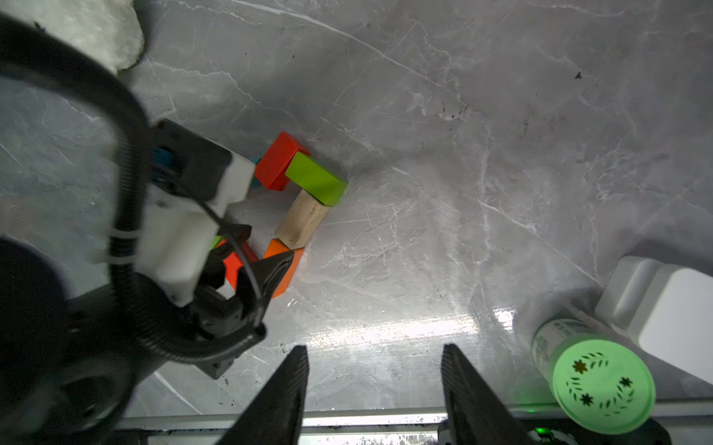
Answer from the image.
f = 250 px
Please report the distance between the fingertips and the green wooden brick. Round it.
Roughly 8 inches.

